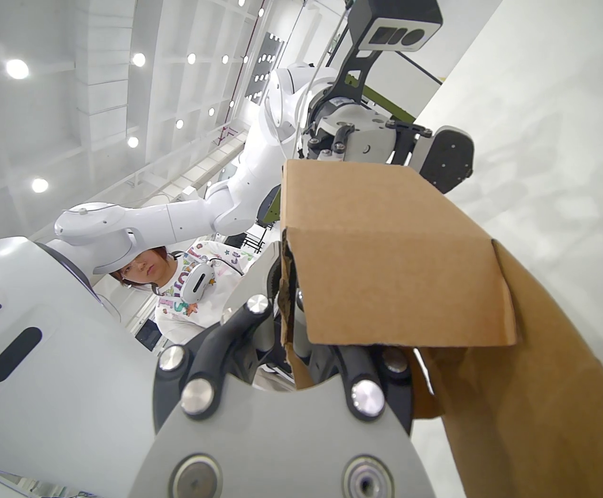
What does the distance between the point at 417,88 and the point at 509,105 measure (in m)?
0.990

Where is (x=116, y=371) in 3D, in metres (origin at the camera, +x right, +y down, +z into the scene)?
(-0.282, 0.188, 0.330)

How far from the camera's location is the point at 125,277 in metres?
0.721

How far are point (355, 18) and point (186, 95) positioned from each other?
5816 mm

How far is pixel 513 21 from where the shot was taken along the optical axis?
257mm

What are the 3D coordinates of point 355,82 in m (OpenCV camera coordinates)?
(0.061, -0.186, 0.239)

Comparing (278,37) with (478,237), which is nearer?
(478,237)

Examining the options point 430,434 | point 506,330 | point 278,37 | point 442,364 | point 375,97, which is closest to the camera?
point 506,330

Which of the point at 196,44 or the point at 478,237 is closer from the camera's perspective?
the point at 478,237

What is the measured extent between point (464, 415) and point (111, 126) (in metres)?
5.336

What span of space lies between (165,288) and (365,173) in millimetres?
861

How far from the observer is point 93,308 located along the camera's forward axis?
331mm

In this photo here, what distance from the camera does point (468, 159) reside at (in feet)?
0.605

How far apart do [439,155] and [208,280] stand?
807mm

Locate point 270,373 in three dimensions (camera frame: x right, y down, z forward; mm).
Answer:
(-120, 482, 886)

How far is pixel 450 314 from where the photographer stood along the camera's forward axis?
0.073 m

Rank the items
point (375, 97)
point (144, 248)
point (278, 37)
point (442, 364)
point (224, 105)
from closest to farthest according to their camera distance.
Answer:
point (442, 364)
point (144, 248)
point (375, 97)
point (278, 37)
point (224, 105)

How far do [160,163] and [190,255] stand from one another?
4968 mm

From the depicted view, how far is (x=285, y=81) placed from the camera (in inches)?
10.77

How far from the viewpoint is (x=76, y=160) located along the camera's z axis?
330.6cm

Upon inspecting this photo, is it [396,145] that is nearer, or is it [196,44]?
[396,145]

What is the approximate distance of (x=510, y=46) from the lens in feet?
0.825

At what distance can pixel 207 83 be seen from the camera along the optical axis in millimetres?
4736
